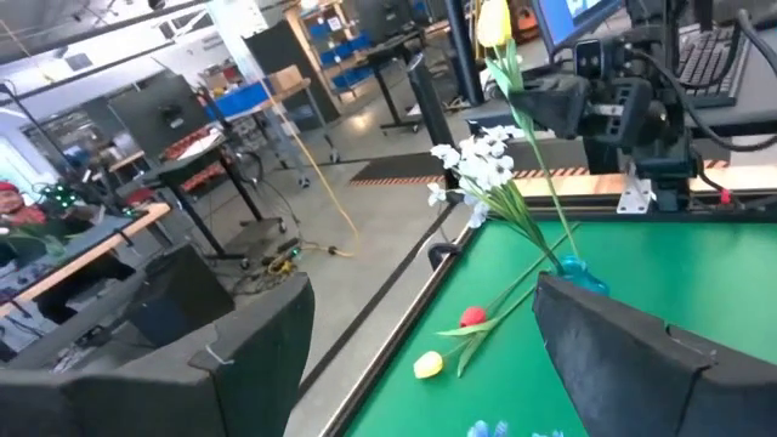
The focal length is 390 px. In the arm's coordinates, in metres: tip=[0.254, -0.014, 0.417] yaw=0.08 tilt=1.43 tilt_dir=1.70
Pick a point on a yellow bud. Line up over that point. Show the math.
Yellow bud: at (492, 23)
Where the gripper would land: below the image
Gap right in the image ~ 0.102 m
Gap up in the image ~ 0.349 m
Image right, in the arm's axes = (cos(yaw), sin(yaw)) = (cos(0.08), sin(0.08)) = (0.997, 0.080)
Image up, in the arm's axes = (-sin(yaw), cos(yaw)) = (-0.080, 0.997)
Move = gap right * image right + gap up * image up = 0.102 * (0.997, 0.080) + 0.349 * (-0.080, 0.997) = (0.074, 0.356) m
Target = tip + move = (0.254, -0.014) + (0.074, 0.356) = (0.328, 0.342) m
Length of the move = sqrt(0.074**2 + 0.356**2) = 0.364 m
Lined up to begin with (within 0.02 m)? 0.364 >= 0.02, so no
